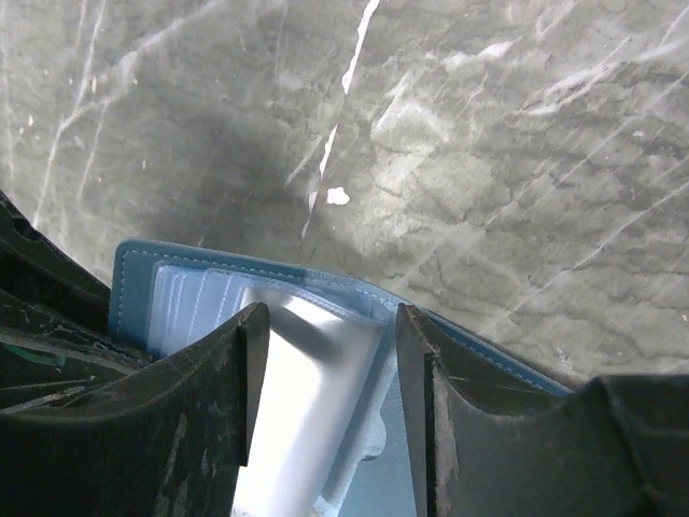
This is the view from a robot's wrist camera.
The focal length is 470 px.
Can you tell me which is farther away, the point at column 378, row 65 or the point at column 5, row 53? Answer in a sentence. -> The point at column 5, row 53, it's more distant.
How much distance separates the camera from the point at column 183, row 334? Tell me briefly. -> Maybe 15.0 cm.
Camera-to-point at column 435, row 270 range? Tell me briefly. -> About 14.6 cm from the camera.
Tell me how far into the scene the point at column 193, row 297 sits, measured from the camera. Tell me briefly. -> Maybe 14.8 cm.
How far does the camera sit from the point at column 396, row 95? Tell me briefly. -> Close to 14.1 cm.
